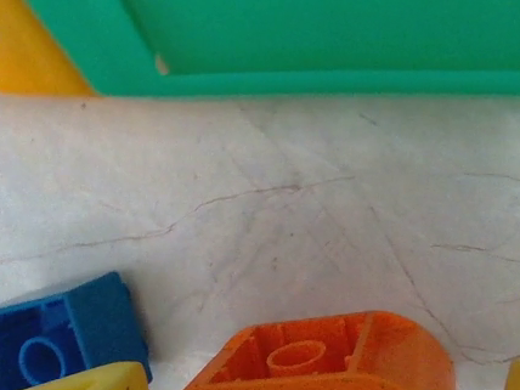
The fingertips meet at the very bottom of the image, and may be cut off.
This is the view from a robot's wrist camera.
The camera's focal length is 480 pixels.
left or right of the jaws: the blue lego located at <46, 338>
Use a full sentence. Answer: To grasp the blue lego located at <46, 338>, the jaws have to slide left.
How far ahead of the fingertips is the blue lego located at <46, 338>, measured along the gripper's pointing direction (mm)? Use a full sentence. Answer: The forward distance from the fingertips along the gripper's pointing direction to the blue lego located at <46, 338> is 20 mm.
